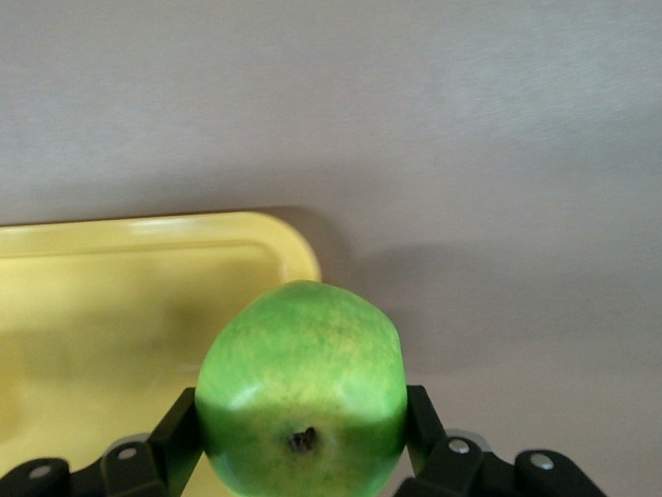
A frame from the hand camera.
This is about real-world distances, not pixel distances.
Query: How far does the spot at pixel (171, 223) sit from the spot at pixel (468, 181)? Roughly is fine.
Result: Approx. 16 cm.
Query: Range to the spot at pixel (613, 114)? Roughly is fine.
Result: Approx. 20 cm.
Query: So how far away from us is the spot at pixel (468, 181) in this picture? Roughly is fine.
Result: Approx. 22 cm.
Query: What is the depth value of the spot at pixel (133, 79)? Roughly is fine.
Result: Approx. 22 cm.
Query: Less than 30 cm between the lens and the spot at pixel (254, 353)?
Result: Yes.
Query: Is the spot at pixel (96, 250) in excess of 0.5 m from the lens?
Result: No.
